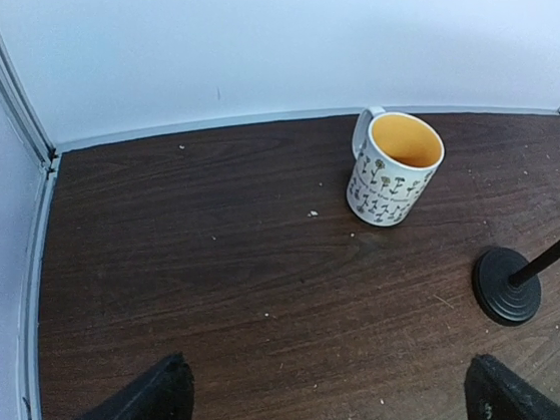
(1) Can the hand, opened 0.1 meters, get around the mug seen at <385, 185>? Answer yes or no.
Solution: yes
(2) How long do you think the mug seen at <385, 185> is?
Solution: 0.137 meters
(3) Estimate depth: the black stand seen at <505, 281>.
Solution: 0.391 meters
